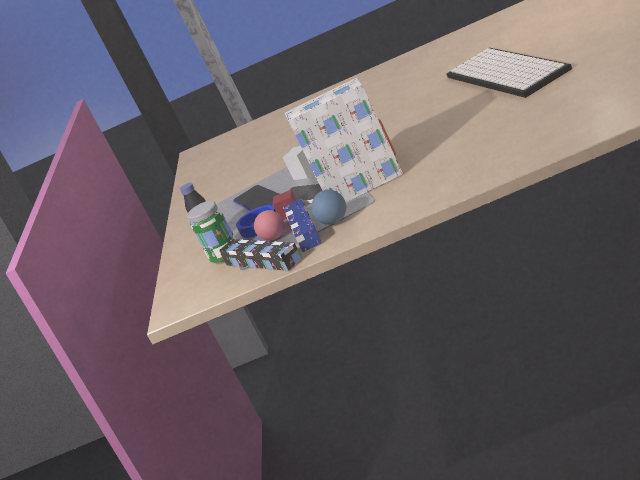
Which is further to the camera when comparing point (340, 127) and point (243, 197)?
point (243, 197)

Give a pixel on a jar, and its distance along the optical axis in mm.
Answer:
(210,229), 2839 mm

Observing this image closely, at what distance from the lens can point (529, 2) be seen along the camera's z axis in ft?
11.481

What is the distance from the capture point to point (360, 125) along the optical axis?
2815mm

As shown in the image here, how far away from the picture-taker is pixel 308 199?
9.686 ft

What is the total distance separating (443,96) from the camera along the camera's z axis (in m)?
3.176

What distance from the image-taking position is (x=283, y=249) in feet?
8.840

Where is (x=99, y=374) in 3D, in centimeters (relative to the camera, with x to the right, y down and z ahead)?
(-46.2, 28.2, 287.0)

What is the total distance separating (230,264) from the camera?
2838 mm

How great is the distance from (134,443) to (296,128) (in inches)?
29.62

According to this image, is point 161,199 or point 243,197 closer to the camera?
point 243,197

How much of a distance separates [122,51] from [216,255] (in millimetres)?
2164

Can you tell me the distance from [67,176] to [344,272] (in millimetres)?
1644

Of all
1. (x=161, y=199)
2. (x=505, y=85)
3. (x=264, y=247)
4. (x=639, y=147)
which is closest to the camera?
(x=264, y=247)

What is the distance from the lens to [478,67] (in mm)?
3191

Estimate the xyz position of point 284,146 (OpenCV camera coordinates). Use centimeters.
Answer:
(-8.7, -22.9, 335.3)

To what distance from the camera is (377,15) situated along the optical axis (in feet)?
23.796

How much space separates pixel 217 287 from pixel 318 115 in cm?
40.7

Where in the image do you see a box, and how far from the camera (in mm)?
[260,254], 2730 mm
